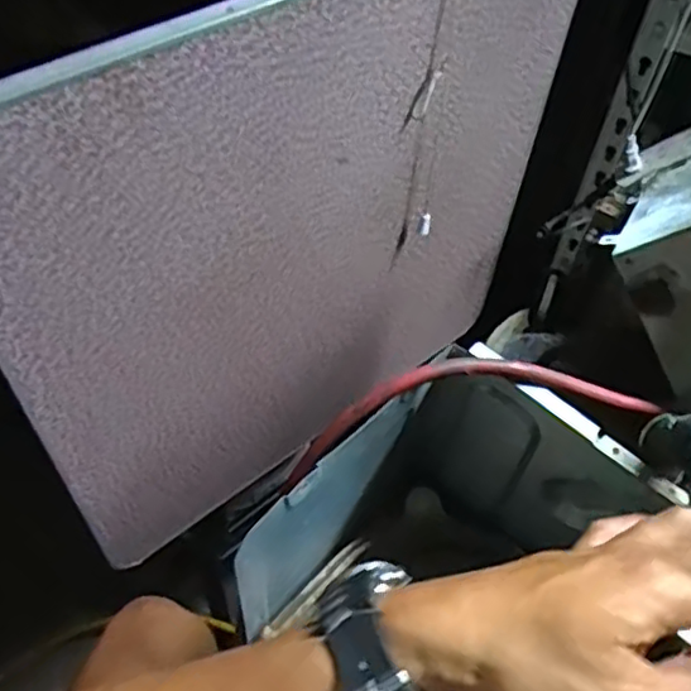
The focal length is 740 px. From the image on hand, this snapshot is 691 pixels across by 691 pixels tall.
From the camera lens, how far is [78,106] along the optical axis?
418 mm

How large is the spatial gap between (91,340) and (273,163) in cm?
18.7

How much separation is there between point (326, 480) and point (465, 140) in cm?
40.6

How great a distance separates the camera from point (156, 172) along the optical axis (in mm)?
489

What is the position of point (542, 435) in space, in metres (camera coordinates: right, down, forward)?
(0.132, 0.060, 0.490)

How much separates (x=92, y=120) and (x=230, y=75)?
9.4cm

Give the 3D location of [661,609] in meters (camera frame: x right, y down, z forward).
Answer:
(0.117, 0.098, 0.268)

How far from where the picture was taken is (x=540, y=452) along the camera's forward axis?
505mm

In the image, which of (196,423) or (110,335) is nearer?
(110,335)

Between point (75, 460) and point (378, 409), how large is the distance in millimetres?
312

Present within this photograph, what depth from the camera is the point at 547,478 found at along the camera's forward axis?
516 millimetres

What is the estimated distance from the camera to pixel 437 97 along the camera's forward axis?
2.127ft

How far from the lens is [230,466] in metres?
0.847

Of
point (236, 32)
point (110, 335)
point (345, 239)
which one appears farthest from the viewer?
point (345, 239)

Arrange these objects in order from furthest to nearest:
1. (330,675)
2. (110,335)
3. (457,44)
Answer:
(457,44)
(110,335)
(330,675)

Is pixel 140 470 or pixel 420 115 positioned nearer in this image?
pixel 420 115

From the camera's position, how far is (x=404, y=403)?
0.486 metres

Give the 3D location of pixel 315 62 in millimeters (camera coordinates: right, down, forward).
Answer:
(-21, -196, 522)

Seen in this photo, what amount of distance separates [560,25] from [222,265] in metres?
0.400

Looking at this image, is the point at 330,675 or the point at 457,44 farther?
the point at 457,44

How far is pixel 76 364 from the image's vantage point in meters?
0.557

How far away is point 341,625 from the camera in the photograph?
0.286m

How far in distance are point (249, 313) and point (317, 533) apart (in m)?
0.236
